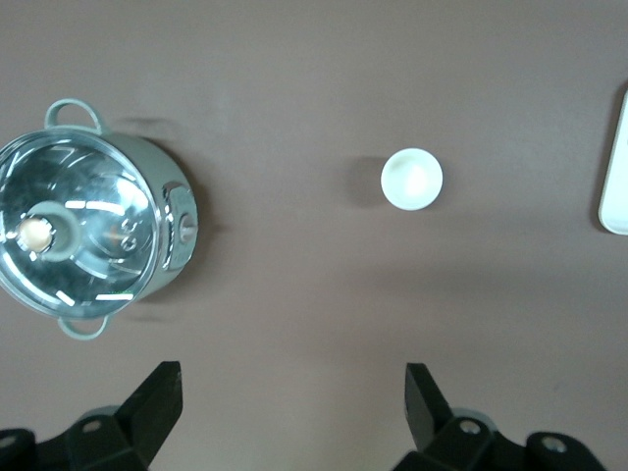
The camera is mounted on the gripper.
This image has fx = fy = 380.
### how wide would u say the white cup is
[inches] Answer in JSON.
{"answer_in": 3.0}

